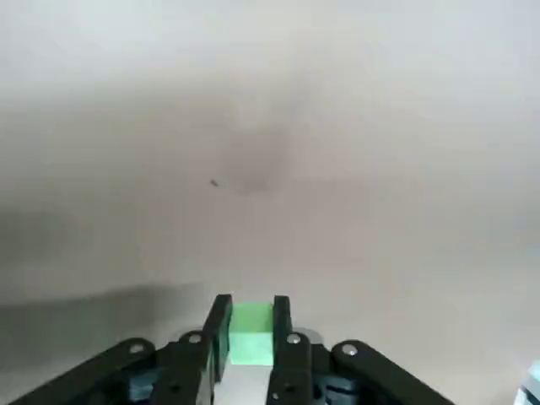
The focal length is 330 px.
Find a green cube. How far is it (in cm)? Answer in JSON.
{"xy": [250, 329], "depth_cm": 13.9}
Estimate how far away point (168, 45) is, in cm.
16.0
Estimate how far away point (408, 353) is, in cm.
26.9
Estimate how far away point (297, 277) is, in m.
0.22
